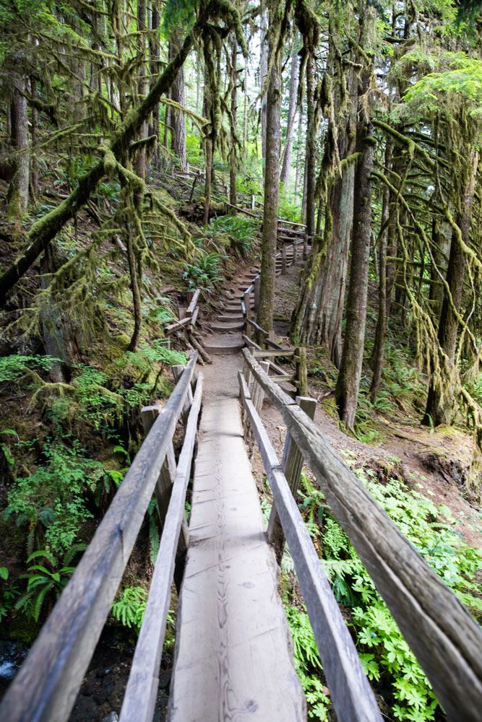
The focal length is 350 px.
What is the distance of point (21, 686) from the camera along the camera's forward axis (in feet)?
2.42

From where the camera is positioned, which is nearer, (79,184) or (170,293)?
(79,184)

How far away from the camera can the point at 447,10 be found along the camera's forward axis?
684cm

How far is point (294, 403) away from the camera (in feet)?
10.1

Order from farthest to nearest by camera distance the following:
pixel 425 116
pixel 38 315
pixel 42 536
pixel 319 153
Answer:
pixel 319 153 → pixel 425 116 → pixel 38 315 → pixel 42 536

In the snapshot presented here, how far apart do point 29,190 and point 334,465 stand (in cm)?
1040

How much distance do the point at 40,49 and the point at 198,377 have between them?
627 cm

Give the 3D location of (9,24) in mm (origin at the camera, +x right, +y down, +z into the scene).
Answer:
(-3926, -5724, 6008)

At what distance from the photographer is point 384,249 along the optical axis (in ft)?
28.5

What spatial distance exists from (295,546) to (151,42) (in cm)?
1460

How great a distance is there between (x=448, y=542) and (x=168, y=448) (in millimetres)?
4266

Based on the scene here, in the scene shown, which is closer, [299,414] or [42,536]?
[299,414]

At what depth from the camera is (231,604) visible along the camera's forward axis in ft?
8.00

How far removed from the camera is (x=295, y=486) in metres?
3.03

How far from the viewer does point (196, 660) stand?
2078 millimetres

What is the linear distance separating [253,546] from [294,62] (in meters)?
33.9

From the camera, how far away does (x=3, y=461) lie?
4.96 meters

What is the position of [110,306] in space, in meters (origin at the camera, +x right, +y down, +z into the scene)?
(-3.00, -1.25, 8.12)

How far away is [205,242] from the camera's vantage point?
16688 millimetres

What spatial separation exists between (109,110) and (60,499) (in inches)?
247

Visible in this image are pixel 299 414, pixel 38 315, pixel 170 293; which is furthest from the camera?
pixel 170 293

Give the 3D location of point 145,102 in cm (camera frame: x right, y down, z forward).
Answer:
(-118, -321, 439)

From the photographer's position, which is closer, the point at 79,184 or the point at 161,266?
the point at 79,184
